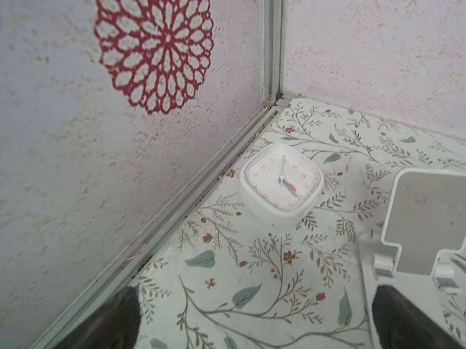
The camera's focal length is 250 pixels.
### How far to the side of the end effector does the rounded-square white clock at (282, 185) lie?
A) right by 0.021 meters
B) left by 0.021 meters
A) right by 0.021 meters

### Fingertips to the white plastic stand at (428, 223): how far?
A) 0.091 meters
B) 0.163 meters
B) 0.163 meters

### Report the distance the rounded-square white clock at (282, 185) lies ahead of the fingertips along the gripper's heading.
A) 0.098 meters
B) 0.186 meters
C) 0.052 meters
D) 0.352 meters
B) 0.186 meters

